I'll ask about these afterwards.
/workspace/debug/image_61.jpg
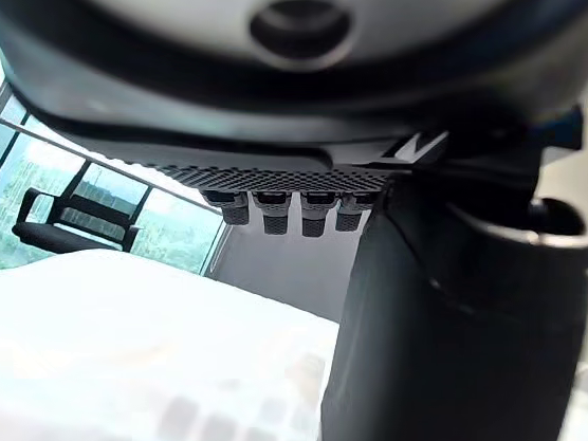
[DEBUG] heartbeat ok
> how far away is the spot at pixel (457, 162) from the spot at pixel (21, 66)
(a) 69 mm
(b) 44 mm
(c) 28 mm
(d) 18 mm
(a)
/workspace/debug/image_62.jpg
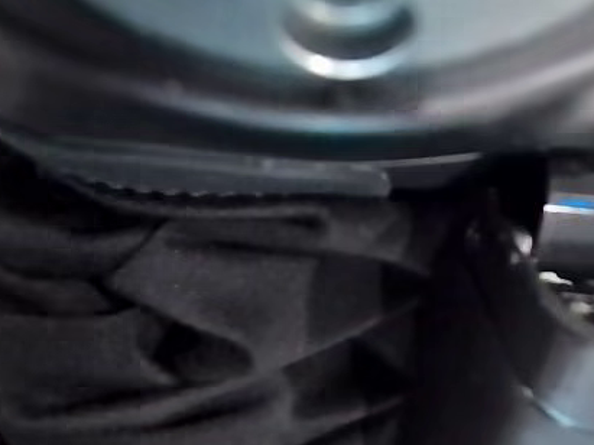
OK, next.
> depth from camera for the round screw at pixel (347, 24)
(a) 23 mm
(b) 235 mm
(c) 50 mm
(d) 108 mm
(c)
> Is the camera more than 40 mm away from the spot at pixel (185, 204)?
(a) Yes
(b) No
(a)
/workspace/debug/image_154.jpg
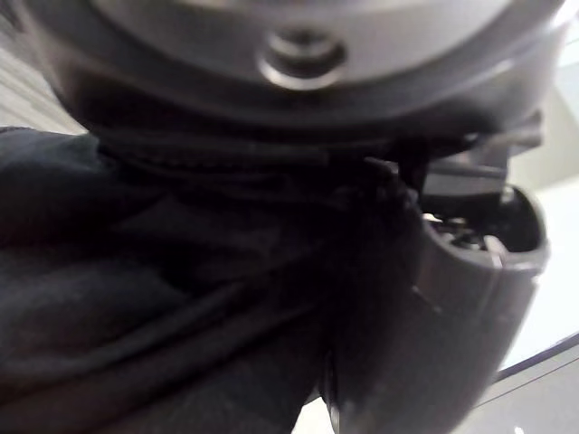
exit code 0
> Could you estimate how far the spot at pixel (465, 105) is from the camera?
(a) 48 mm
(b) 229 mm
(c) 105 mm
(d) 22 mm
(a)
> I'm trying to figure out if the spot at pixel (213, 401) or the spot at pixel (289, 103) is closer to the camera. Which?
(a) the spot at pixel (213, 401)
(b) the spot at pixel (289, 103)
(b)
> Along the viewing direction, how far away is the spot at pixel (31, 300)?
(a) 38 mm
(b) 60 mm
(b)
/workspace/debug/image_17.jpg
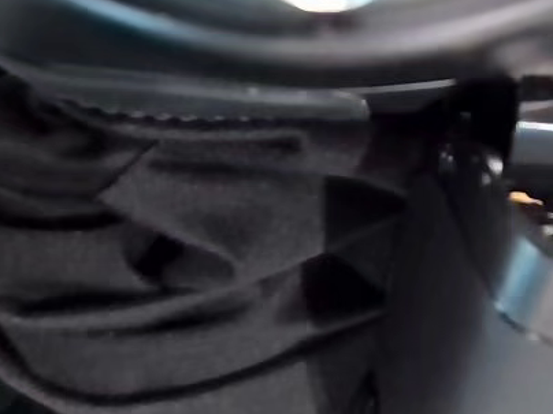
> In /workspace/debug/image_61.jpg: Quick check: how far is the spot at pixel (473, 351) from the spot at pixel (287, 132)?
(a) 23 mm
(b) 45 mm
(b)
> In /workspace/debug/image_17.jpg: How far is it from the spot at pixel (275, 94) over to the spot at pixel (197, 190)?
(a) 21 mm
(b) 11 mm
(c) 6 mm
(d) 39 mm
(a)
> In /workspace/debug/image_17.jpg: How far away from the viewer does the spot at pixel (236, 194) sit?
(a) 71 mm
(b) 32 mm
(a)
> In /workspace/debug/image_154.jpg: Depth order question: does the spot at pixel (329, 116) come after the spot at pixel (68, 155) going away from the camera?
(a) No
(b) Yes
(a)
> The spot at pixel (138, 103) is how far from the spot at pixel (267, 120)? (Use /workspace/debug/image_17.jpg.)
20 mm
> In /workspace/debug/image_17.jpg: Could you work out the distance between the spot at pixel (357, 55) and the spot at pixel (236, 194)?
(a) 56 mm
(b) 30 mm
(b)
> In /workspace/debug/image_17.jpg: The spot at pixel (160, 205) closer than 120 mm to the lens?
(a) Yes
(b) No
(a)
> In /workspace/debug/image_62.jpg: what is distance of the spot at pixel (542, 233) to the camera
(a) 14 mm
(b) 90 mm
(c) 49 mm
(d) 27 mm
(c)
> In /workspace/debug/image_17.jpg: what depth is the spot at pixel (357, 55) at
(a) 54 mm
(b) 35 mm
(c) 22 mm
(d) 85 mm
(a)
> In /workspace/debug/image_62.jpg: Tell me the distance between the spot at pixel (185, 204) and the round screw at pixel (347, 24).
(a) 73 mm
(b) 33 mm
(b)
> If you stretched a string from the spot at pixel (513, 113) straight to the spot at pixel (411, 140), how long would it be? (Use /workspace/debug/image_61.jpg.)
15 mm
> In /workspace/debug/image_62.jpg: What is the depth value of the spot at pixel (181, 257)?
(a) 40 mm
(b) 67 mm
(b)
